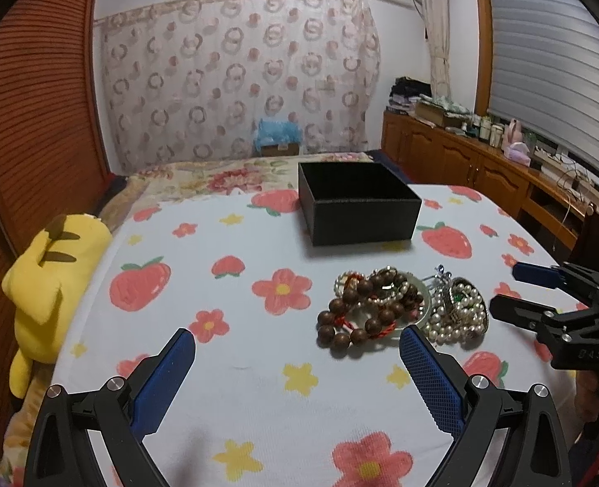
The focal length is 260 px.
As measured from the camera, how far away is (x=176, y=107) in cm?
165.8

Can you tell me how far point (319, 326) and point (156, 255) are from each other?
212 mm

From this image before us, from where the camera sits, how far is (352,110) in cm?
195.6

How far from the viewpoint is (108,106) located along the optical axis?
1431 millimetres

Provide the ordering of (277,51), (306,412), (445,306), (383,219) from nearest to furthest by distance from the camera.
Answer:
1. (306,412)
2. (445,306)
3. (383,219)
4. (277,51)

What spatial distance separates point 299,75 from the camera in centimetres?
175.3

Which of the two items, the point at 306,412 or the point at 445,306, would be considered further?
the point at 445,306

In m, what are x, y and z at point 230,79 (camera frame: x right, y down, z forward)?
(-0.540, -1.298, 1.652)

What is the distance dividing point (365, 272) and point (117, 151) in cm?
235.5

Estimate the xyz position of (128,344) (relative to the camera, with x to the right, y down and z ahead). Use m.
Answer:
(-0.152, 0.087, 0.174)

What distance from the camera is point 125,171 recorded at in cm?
182.3

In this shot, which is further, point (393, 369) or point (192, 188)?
point (192, 188)

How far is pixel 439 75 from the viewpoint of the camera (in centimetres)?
153.8

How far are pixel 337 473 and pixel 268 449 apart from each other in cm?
4.7

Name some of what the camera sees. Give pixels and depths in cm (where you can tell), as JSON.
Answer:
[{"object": "strawberry-and-flower cloth", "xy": [257, 390], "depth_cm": 15.5}, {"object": "brown wooden bead bracelet", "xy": [360, 307]}]

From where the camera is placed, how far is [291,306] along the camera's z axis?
0.716 ft

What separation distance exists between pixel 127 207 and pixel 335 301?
38.82 inches

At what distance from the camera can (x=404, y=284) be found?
19.9 cm
